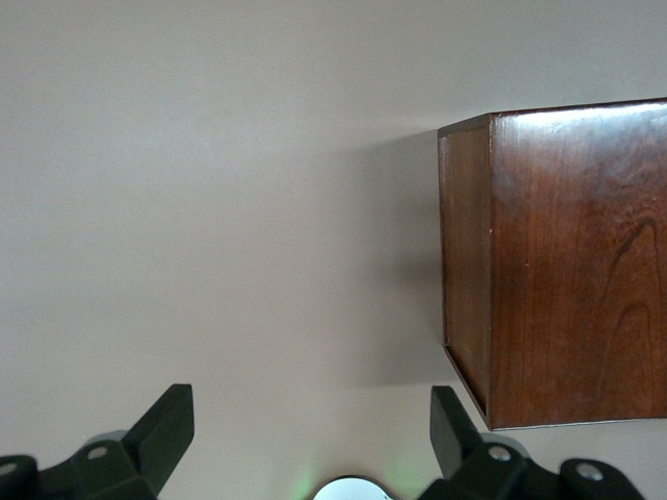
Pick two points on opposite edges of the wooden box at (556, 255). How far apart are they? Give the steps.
Actual size ≈ 33.5 cm
Opposite edges: (552, 108), (561, 422)
Size in pixels = sqrt((561 - 552)^2 + (422 - 108)^2) = 314 px
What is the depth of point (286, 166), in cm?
59.9
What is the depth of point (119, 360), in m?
0.671
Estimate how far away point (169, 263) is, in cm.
63.4
